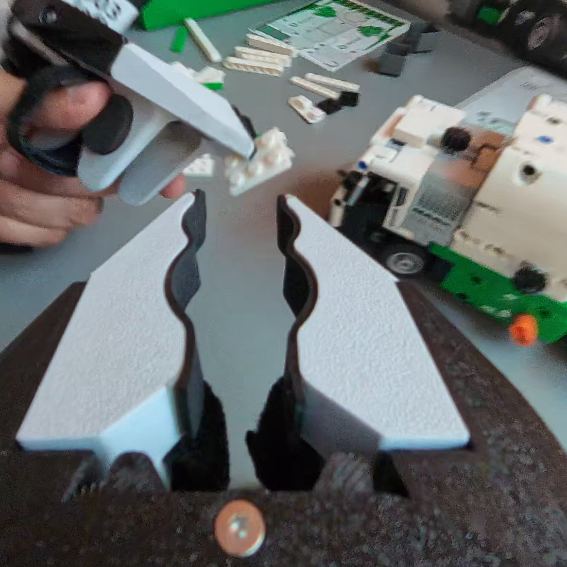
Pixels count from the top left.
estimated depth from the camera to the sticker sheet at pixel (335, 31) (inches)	17
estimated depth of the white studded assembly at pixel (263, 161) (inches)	6
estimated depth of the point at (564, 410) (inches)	9
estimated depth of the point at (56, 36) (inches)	6
